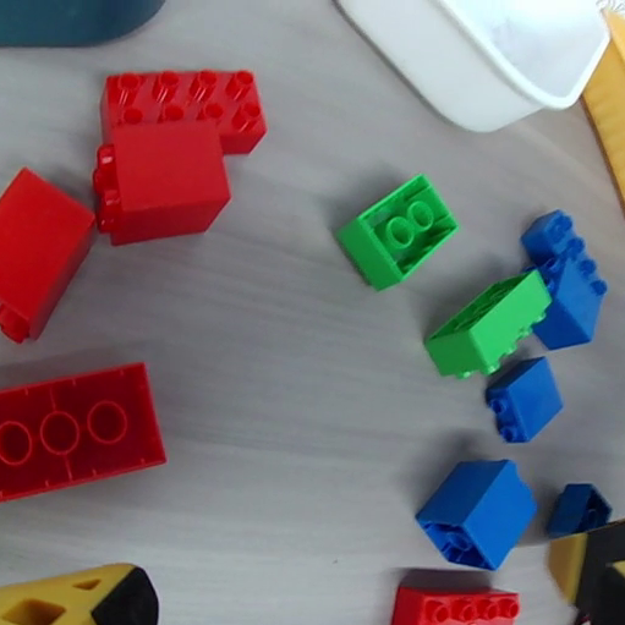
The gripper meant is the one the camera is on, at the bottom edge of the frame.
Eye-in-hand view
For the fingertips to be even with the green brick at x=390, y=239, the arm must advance 6.0 in.
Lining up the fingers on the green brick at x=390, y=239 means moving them 0.5 in to the right and 1.3 in up.
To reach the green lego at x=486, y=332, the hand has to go right.
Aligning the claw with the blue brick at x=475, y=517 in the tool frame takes 1.8 in to the right and 2.6 in down.
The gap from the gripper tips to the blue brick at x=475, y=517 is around 4.8 in.
